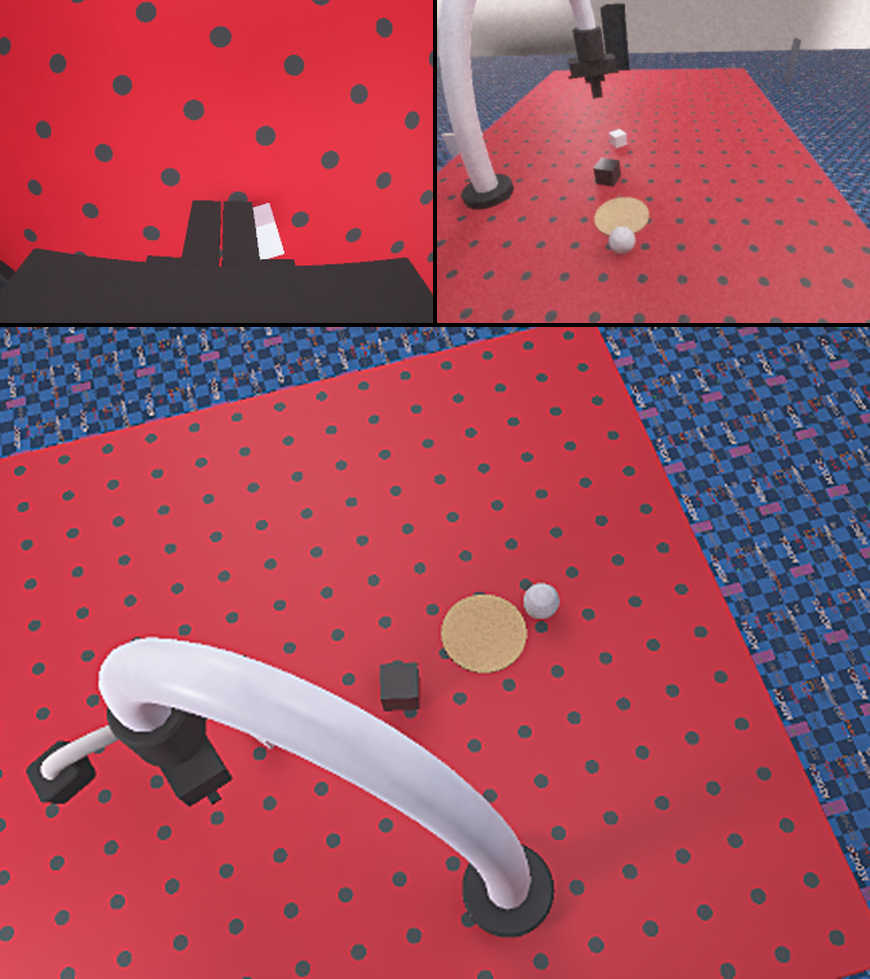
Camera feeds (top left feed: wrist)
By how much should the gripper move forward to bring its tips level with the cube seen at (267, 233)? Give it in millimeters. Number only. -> 70
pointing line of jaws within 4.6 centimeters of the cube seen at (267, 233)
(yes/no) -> no
